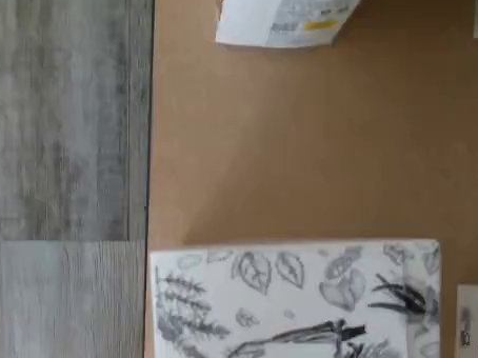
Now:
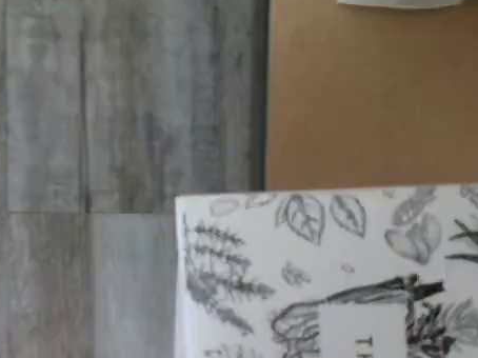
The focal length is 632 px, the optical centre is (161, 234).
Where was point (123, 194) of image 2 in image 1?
[30, 221]
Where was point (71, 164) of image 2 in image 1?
out of view
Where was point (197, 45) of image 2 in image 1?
[103, 79]
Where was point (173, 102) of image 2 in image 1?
[79, 133]
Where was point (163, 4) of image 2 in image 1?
[70, 40]
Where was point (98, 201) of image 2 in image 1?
[5, 228]
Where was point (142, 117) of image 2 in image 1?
[49, 147]
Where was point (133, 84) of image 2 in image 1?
[40, 116]
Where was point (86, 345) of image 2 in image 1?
out of view
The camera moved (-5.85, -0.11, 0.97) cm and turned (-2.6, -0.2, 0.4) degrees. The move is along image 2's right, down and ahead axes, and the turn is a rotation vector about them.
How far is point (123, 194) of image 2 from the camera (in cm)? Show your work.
Match in image 1: (30, 221)
Lens distortion: small
Without the rotation = (30, 221) rotated by (2.6, 0.2, -0.4) degrees = (32, 193)
Shift in x = 32 − 123 = -91 px
Pixels from centre = 32 − 161 = -129 px
Depth = (focal length × move right − pixels from centre × move ahead) / shift = (632 × (-5.85) − (-129) × 0.97) / (-91) = (-3697.2 − (-125.13)) / (-91) = -3572.07 / (-91) = 39.3 cm
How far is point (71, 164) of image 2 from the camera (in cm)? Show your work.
Match in image 1: out of view, so can't triangulate
Depth ≈ 39.3 cm
